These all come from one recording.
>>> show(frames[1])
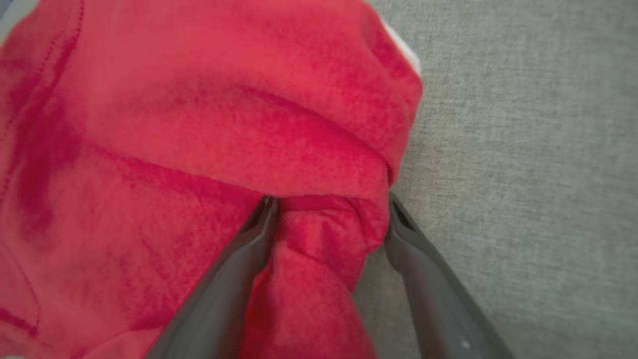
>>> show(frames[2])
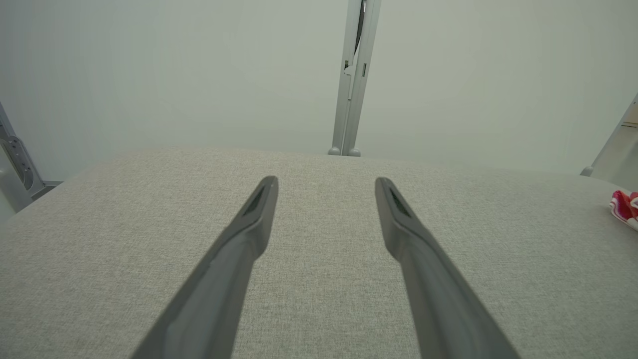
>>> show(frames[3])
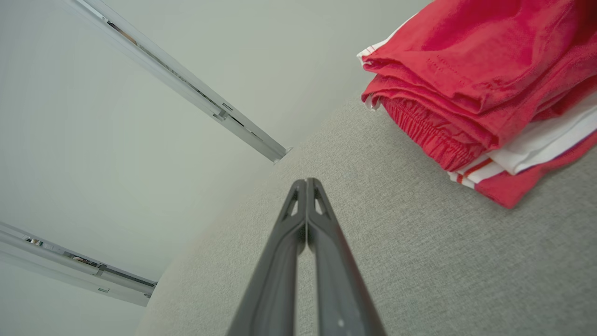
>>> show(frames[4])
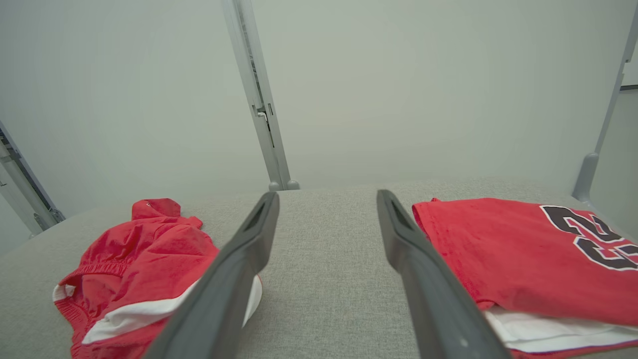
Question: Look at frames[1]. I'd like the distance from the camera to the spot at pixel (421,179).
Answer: 9.1 centimeters

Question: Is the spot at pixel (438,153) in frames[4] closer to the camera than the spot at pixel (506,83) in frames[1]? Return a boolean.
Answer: false

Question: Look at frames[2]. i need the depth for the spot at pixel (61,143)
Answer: 72.6 centimeters

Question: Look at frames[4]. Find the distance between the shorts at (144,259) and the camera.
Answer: 25.2 centimeters

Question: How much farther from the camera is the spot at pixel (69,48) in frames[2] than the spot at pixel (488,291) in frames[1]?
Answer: 52.2 centimeters

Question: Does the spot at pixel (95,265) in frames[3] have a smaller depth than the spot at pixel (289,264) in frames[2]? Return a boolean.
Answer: false

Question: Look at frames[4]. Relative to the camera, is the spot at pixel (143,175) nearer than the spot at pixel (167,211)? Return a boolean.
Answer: false

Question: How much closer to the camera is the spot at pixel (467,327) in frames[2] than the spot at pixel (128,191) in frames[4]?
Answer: 89.8 centimeters

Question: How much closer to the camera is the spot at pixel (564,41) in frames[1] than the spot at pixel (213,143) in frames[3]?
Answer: 72.4 centimeters

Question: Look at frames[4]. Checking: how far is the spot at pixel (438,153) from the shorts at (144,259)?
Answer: 75.8 centimeters

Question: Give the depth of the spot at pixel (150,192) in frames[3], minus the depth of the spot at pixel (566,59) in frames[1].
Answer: 81.8 centimeters

